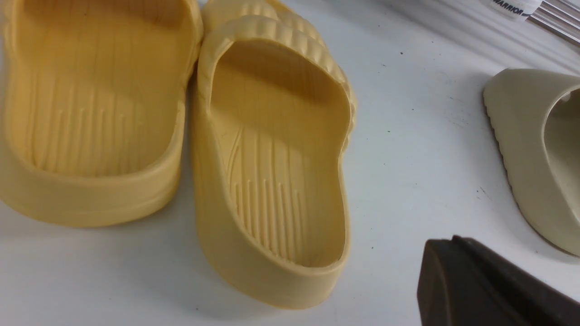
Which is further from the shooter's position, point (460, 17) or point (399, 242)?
point (460, 17)

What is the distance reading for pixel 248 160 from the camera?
232 millimetres

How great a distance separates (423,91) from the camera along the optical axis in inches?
15.89

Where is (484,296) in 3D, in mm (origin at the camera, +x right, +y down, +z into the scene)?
(42, 28, 89)

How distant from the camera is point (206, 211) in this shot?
7.64 inches

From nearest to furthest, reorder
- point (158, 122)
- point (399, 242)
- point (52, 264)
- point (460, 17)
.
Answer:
point (52, 264)
point (158, 122)
point (399, 242)
point (460, 17)

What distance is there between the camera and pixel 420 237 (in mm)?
272

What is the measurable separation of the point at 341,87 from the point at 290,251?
102mm

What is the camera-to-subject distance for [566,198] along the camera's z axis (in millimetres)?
317

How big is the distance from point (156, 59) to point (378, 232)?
0.173m

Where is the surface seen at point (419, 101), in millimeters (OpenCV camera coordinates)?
(121, -63, 388)

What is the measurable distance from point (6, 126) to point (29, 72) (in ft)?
0.169

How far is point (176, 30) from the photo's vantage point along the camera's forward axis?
254 mm

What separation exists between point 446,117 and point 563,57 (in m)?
0.394

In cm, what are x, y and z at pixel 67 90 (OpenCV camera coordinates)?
(-11.2, -3.9, 20.6)

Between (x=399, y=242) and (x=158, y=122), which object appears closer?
(x=158, y=122)

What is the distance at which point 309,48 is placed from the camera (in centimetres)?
23.2

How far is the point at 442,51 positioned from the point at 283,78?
11.04 inches

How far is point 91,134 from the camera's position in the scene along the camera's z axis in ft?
0.638

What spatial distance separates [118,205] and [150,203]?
0.017 metres

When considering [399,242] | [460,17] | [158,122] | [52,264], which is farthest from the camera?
[460,17]

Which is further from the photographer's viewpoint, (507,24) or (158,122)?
(507,24)

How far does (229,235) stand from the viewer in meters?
0.180
